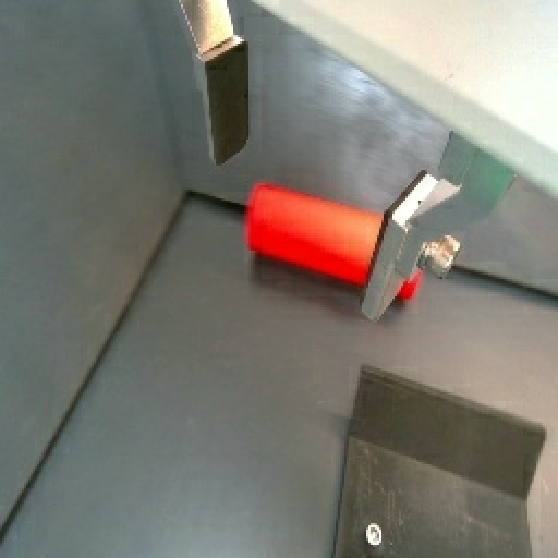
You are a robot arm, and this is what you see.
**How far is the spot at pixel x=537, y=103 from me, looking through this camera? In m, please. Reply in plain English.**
About 0.056 m from the camera.

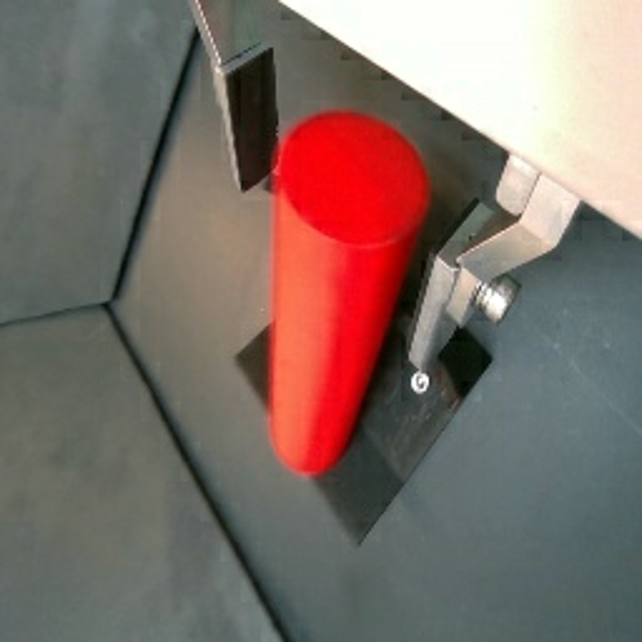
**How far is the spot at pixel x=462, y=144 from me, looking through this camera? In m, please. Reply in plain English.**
About 0.213 m from the camera.

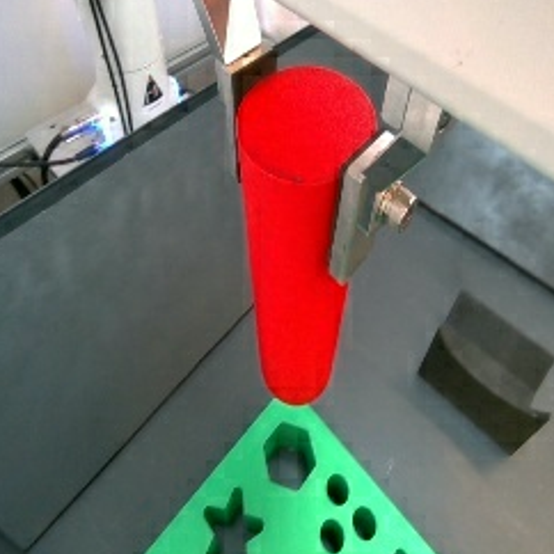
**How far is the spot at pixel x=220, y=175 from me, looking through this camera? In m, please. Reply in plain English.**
About 0.477 m from the camera.

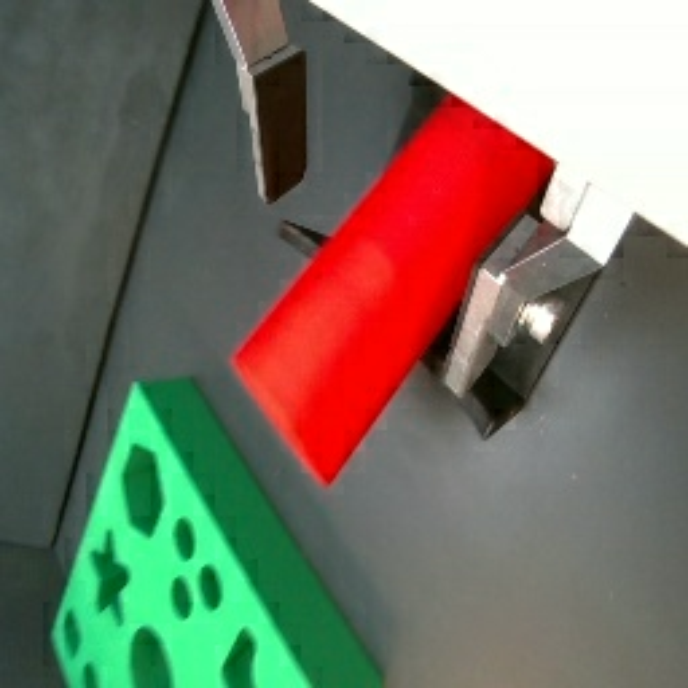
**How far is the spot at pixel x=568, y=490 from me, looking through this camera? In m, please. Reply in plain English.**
About 0.206 m from the camera.

